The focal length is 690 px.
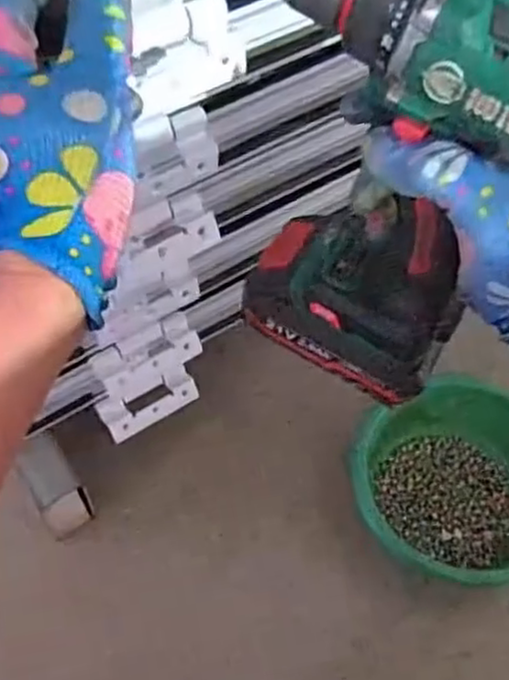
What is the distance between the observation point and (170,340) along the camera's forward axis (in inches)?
25.29

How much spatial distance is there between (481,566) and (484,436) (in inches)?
5.77

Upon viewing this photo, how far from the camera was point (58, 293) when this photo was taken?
29.7 centimetres

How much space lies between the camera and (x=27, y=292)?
290 millimetres

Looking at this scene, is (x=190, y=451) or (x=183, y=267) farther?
(x=190, y=451)

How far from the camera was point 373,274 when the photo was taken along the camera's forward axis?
1.241ft

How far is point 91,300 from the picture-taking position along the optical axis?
0.29 metres

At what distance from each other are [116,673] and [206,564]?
14.3 centimetres

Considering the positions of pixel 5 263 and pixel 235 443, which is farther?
pixel 235 443

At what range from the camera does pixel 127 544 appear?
2.316 ft

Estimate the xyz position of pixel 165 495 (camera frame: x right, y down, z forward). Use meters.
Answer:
(-0.096, 0.168, 0.726)

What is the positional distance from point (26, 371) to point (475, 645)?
0.57 m

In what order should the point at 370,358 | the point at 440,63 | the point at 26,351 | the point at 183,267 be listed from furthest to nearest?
the point at 183,267, the point at 370,358, the point at 26,351, the point at 440,63

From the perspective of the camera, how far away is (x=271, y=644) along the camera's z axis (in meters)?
0.70

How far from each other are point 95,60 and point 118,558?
543 millimetres

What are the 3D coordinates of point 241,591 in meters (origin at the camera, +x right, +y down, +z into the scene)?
(-0.014, 0.270, 0.713)

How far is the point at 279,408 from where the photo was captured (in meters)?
0.73

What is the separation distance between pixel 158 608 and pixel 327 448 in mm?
248

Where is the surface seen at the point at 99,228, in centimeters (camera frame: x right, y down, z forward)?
(-6.3, -4.4, 28.5)

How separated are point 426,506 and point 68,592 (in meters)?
0.39

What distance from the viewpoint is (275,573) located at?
717 millimetres

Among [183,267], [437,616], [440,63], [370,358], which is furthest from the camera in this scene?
[437,616]

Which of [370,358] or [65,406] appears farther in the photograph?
[65,406]
